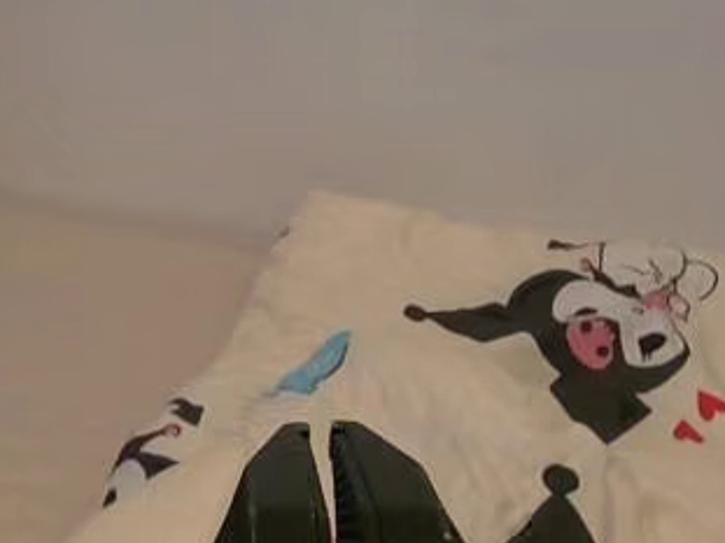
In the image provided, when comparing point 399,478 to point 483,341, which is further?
point 483,341

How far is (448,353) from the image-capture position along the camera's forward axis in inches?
21.34

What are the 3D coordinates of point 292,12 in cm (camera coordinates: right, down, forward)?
(-6.5, -22.8, 85.3)

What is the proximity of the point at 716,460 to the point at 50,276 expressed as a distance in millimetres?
556

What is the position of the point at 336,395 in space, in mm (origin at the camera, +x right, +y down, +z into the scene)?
(-15, 67, 512)

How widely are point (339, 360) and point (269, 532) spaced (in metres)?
0.457

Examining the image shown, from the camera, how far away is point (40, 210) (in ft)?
3.079

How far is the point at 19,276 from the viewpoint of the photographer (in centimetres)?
82.0

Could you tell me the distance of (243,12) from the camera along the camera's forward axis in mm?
857

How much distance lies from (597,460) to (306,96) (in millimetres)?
493

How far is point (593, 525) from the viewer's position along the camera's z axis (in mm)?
462

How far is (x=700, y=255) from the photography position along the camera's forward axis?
2.729 ft

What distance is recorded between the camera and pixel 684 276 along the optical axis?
0.811 metres

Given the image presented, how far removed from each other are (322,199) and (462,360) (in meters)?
0.367

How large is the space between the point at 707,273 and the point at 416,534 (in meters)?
0.783

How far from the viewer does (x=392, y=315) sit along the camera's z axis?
0.749 meters

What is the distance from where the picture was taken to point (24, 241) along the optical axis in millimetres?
878

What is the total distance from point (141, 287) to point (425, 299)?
252 millimetres

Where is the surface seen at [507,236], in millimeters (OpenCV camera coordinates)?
(121, -29, 843)

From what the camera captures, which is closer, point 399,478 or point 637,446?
point 399,478
